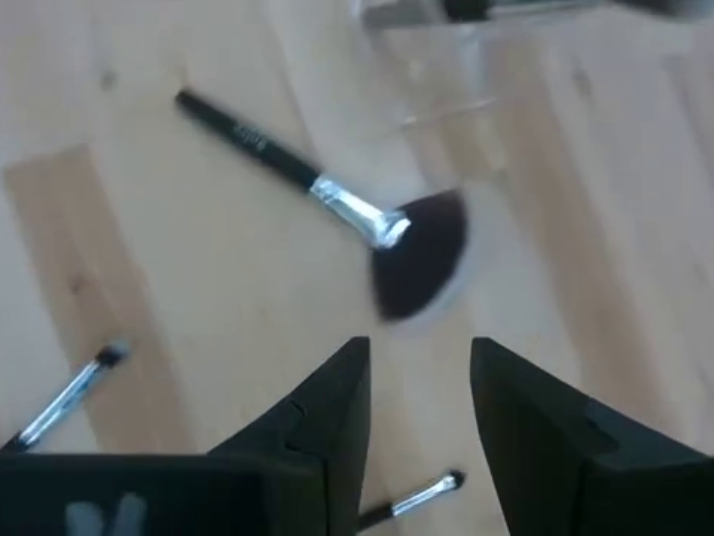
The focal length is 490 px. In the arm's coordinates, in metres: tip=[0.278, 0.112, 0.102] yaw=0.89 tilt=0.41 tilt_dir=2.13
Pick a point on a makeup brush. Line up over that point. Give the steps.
Makeup brush: pixel (414, 235)
Spot straight below the gripper: (361, 317)
Offset right in the picture ~ 0.025 m
Offset up in the picture ~ 0.039 m
Picture right, in the arm's axes = (cos(yaw), sin(yaw)) = (cos(0.89), sin(0.89)) = (0.629, 0.777)
Picture up, in the arm's axes = (-sin(yaw), cos(yaw)) = (-0.777, 0.629)
Move = offset right * picture right + offset up * picture up = 0.025 * (0.629, 0.777) + 0.039 * (-0.777, 0.629) = (-0.015, 0.044) m
Target = tip + move = (0.278, 0.112) + (-0.015, 0.044) = (0.263, 0.156) m
Length of the move = sqrt((-0.015)**2 + 0.044**2) = 0.046 m
Lined up before moving (within 0.02 m)? 0.046 >= 0.02, so no
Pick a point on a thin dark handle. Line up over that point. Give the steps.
Thin dark handle: pixel (249, 140)
Spot straight below the gripper: (361, 317)
Offset right in the picture ~ -0.053 m
Offset up in the picture ~ 0.079 m
Picture right, in the arm's axes = (cos(yaw), sin(yaw)) = (cos(0.89), sin(0.89)) = (0.629, 0.777)
Picture up, in the arm's axes = (-sin(yaw), cos(yaw)) = (-0.777, 0.629)
Move = offset right * picture right + offset up * picture up = -0.053 * (0.629, 0.777) + 0.079 * (-0.777, 0.629) = (-0.095, 0.009) m
Target = tip + move = (0.278, 0.112) + (-0.095, 0.009) = (0.183, 0.121) m
Length of the move = sqrt((-0.095)**2 + 0.009**2) = 0.095 m
Lined up before moving (within 0.02 m)? 0.095 >= 0.02, so no
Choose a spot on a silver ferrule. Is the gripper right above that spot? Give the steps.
Silver ferrule: pixel (381, 225)
Spot straight below the gripper: (361, 317)
Offset right in the picture ~ 0.009 m
Offset up in the picture ~ 0.043 m
Picture right, in the arm's axes = (cos(yaw), sin(yaw)) = (cos(0.89), sin(0.89)) = (0.629, 0.777)
Picture up, in the arm's axes = (-sin(yaw), cos(yaw)) = (-0.777, 0.629)
Move = offset right * picture right + offset up * picture up = 0.009 * (0.629, 0.777) + 0.043 * (-0.777, 0.629) = (-0.028, 0.034) m
Target = tip + move = (0.278, 0.112) + (-0.028, 0.034) = (0.250, 0.146) m
Length of the move = sqrt((-0.028)**2 + 0.034**2) = 0.044 m
Lined up (within 0.02 m)? 0.044 >= 0.02, so no
